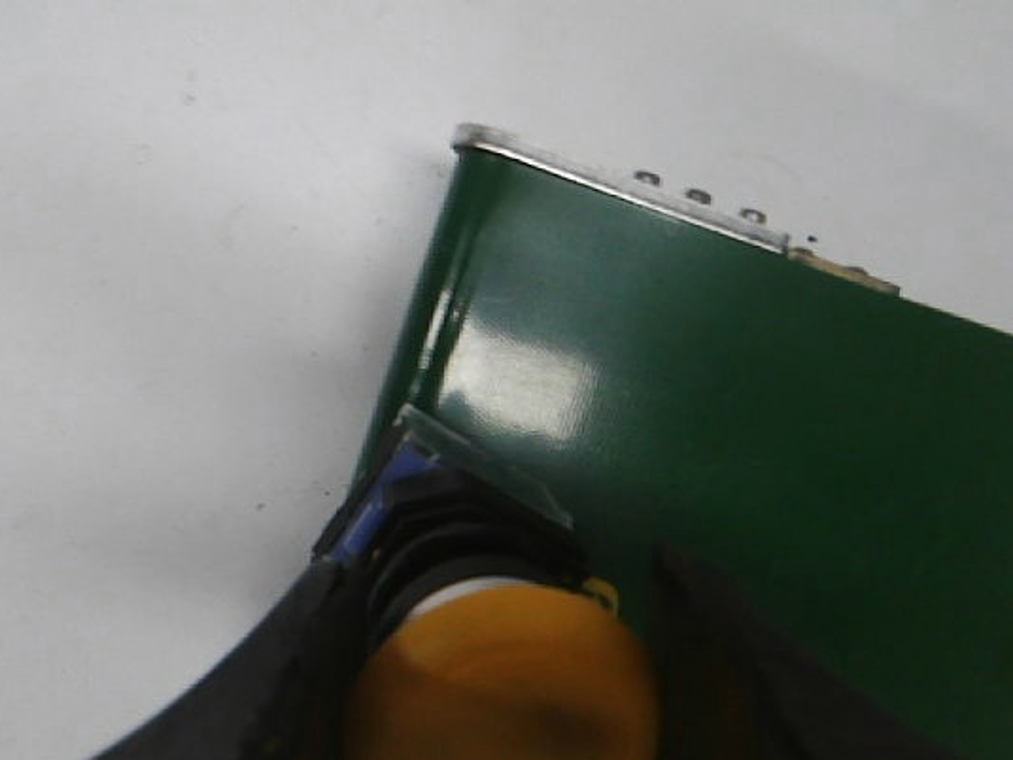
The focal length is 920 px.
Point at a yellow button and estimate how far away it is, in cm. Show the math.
Pixel: (503, 717)
Edges: (346, 734), (654, 734)
Span in the image = 654 - 346 = 308 px
Actual span ≈ 3.6 cm
Depth = focal length · actual span / span in the image = 920 · 3.6 / 308 = 10.8 cm
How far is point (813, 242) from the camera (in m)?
0.298
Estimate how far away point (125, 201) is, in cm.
26.2
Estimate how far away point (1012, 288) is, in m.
0.310
